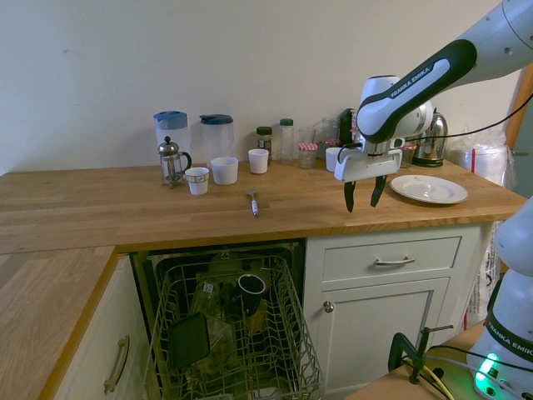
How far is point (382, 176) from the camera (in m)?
0.908
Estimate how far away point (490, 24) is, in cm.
53.0
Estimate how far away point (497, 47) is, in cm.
52.7
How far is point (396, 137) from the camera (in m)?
0.716
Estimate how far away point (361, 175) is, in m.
0.863
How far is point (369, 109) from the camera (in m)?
0.687
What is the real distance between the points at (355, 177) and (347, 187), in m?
0.037
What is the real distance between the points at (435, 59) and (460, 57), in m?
0.042
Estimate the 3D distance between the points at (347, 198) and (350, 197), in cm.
1.5
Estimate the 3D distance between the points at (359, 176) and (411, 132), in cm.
18.0
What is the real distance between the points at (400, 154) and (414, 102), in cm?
28.6
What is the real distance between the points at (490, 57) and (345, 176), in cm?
38.5
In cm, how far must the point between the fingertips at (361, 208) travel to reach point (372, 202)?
4.2
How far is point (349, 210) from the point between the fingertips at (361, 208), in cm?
4.8
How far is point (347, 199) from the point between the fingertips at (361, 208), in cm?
6.5
